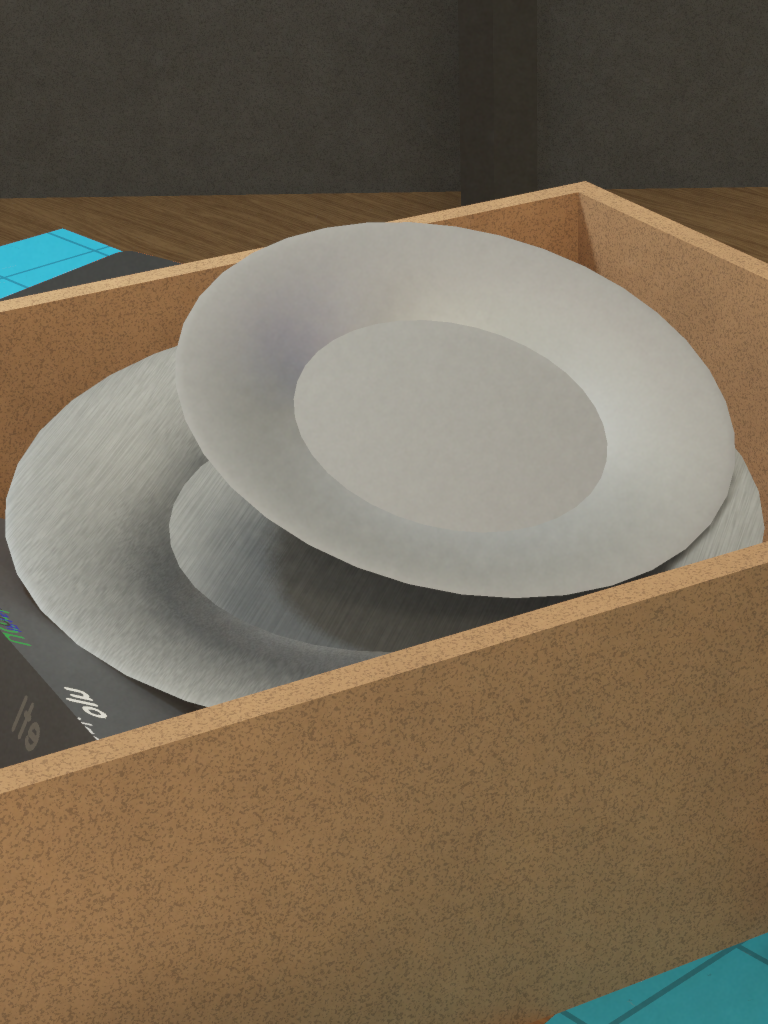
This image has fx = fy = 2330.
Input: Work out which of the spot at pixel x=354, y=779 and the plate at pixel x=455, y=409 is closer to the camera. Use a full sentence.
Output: Between the spot at pixel x=354, y=779 and the plate at pixel x=455, y=409, the one that comes first in depth is the spot at pixel x=354, y=779.
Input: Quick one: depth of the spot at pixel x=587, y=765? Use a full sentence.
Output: The distance between the lens and the spot at pixel x=587, y=765 is 605 millimetres.
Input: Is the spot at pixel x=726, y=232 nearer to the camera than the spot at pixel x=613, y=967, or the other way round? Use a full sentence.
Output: The nearer to the camera, of the spot at pixel x=613, y=967 and the spot at pixel x=726, y=232, is the spot at pixel x=613, y=967.
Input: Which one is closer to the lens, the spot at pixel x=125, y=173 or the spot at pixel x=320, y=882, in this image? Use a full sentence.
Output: The nearer to the camera, of the spot at pixel x=125, y=173 and the spot at pixel x=320, y=882, is the spot at pixel x=320, y=882.
